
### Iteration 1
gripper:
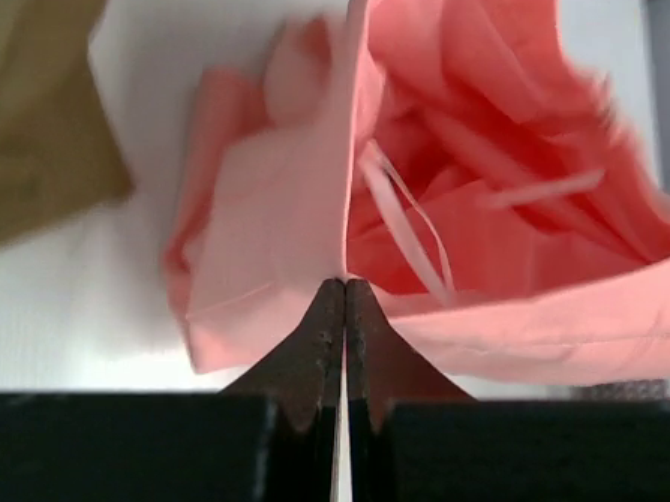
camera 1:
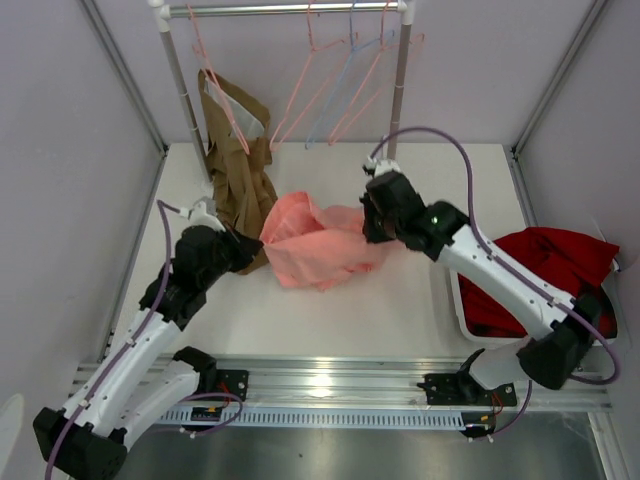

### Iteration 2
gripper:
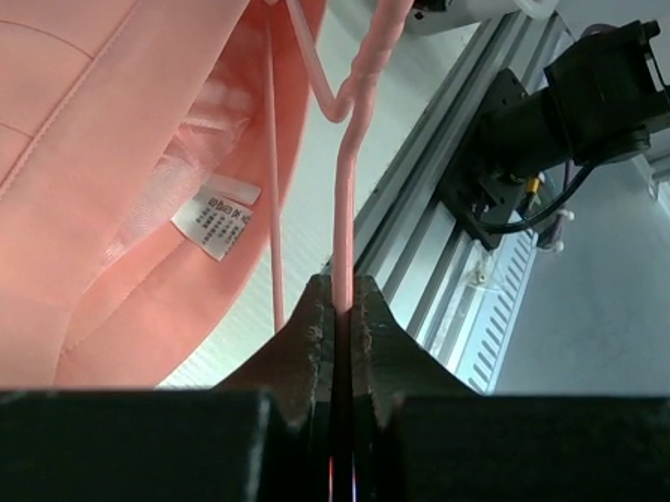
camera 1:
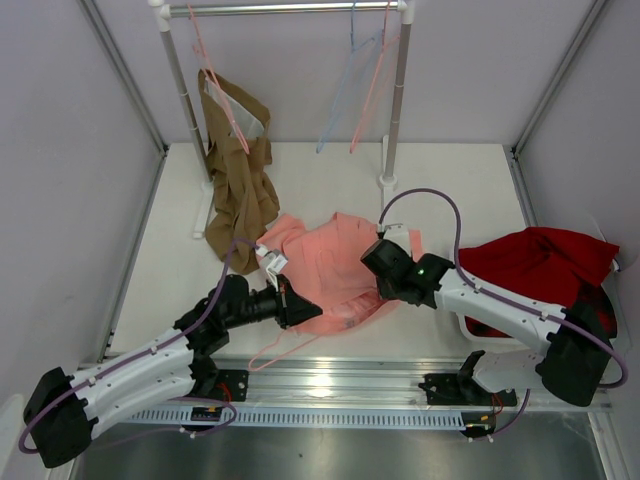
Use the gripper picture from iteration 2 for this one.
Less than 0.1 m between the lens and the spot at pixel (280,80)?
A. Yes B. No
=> B. No
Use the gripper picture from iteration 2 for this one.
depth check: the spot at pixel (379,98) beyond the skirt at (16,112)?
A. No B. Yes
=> B. Yes
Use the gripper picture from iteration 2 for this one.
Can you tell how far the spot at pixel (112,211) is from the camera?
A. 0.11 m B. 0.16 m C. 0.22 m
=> C. 0.22 m
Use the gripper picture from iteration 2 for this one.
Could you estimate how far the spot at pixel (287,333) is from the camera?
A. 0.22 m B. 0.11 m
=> B. 0.11 m
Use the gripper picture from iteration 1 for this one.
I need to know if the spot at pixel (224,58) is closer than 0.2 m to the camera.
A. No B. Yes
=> A. No
